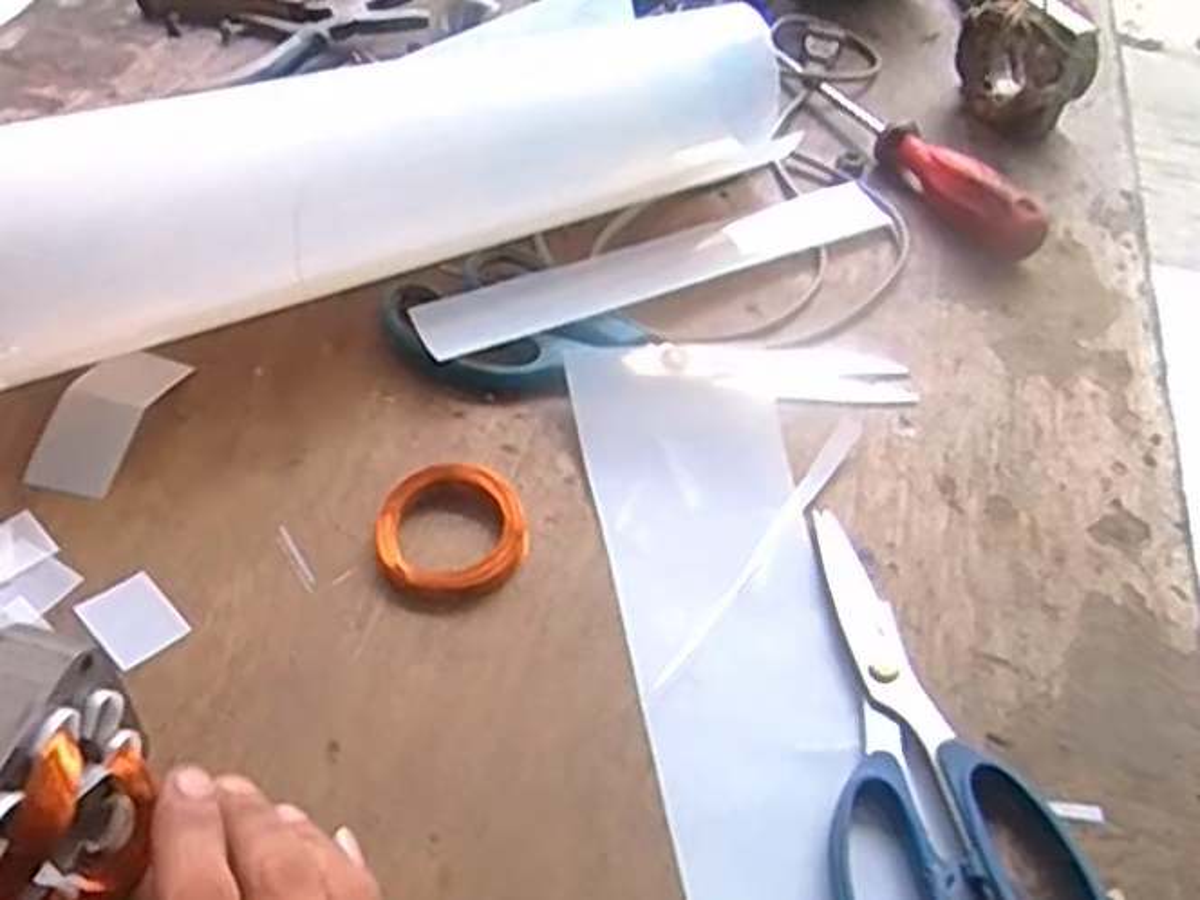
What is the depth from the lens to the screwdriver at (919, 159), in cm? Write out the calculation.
Edges: (776, 57), (1046, 238)
Real size across the view ≈ 17.5 cm
Apparent size = √((1046 - 776)² + (238 - 57)²) = 325 px
Focal length ≈ 1110 px
Distance = focal length × real size / apparent size = 1110 × 17.5 / 325 = 59.8 cm
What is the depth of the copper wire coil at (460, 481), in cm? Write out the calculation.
Edges: (373, 533), (529, 533)
Real size across the view ≈ 5.9 cm
Apparent size = 529 - 373 = 156 px
Distance = focal length × real size / apparent size = 1110 × 5.9 / 156 = 42.0 cm
